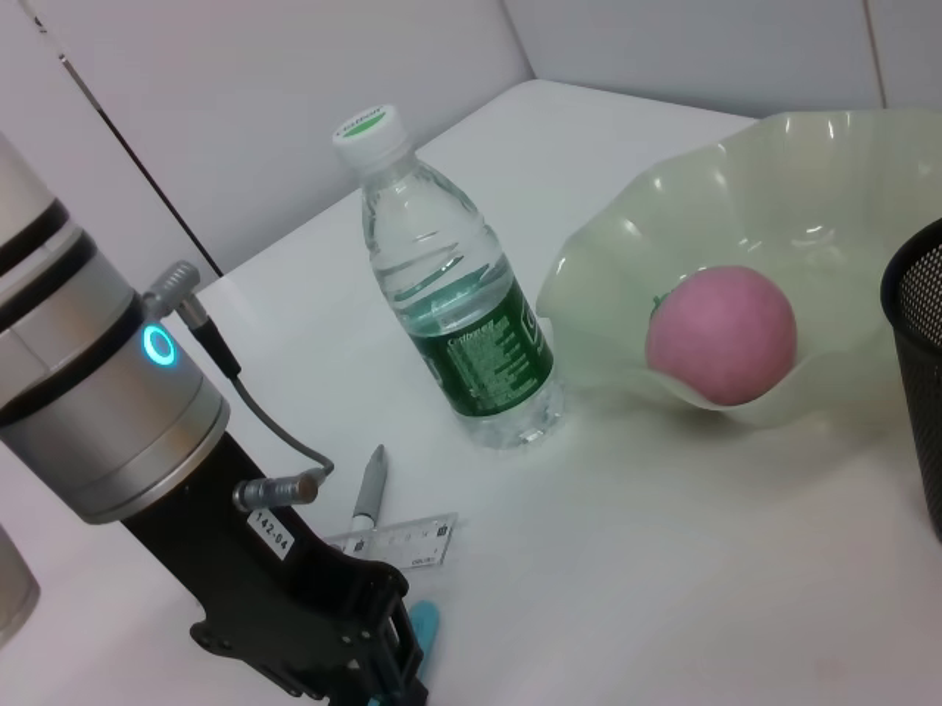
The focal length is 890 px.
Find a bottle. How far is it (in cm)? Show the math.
Position in the image: (454, 299)
Edges: (363, 112), (528, 441)
Apparent size = √((528 - 363)² + (441 - 112)²) = 368 px
Real size ≈ 17.9 cm
Depth = focal length × real size / apparent size = 890 × 17.9 / 368 = 43.3 cm
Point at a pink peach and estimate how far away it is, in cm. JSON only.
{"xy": [721, 333], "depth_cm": 37.9}
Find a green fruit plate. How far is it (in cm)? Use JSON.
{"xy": [824, 163], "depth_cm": 46.4}
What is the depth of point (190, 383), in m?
0.29
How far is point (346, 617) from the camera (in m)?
0.30
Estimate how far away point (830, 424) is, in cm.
38.3
